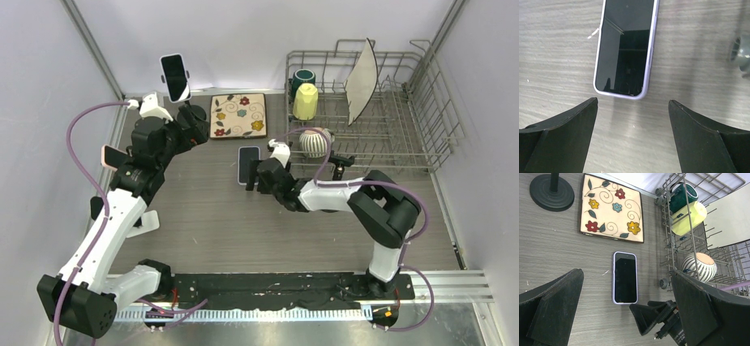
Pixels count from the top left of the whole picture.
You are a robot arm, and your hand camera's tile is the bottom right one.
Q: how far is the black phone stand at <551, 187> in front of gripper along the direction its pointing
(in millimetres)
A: 305 mm
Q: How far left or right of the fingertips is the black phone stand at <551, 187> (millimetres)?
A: Left: 200 mm
